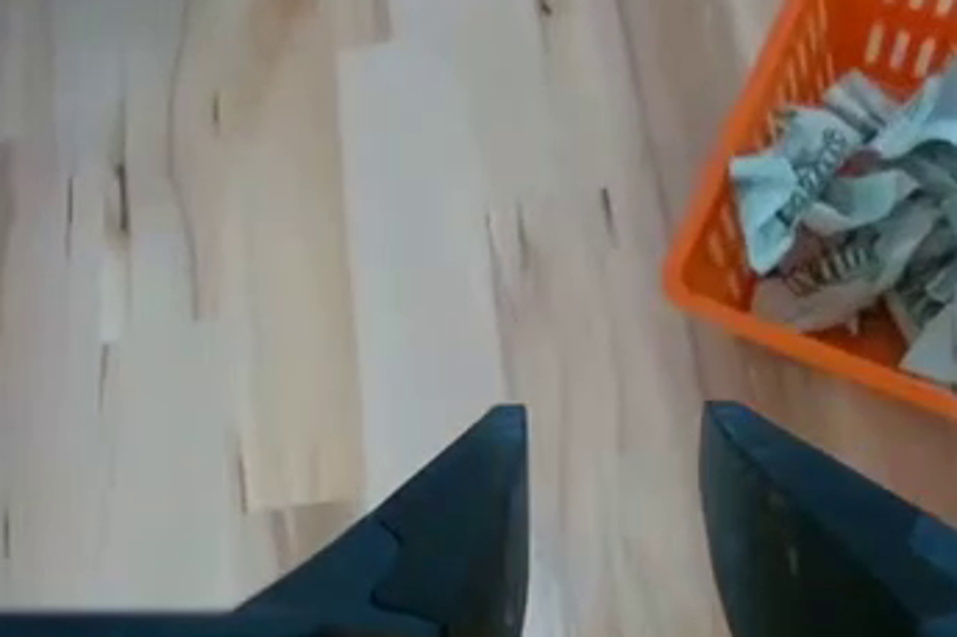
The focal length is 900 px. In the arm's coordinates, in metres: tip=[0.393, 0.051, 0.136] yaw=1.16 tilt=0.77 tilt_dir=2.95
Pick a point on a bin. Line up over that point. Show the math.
Bin: pixel (952, 1)
Going straight down, the gripper lands at: (694, 562)
Gap right in the picture ≈ 0.077 m
Gap up in the picture ≈ 0.129 m
Picture right, in the arm's axes = (cos(yaw), sin(yaw)) = (cos(1.16), sin(1.16)) = (0.399, 0.917)
Picture up, in the arm's axes = (-sin(yaw), cos(yaw)) = (-0.917, 0.399)
Move = gap right × picture right + gap up × picture up = 0.077 × (0.399, 0.917) + 0.129 × (-0.917, 0.399) = (-0.088, 0.122) m
New position = tip + move = (0.393, 0.051) + (-0.088, 0.122) = (0.305, 0.173) m
Length of the move = √((-0.088)² + 0.122²) = 0.150 m
Lined up to begin with (within 0.02 m)? 0.150 ≥ 0.02, so no
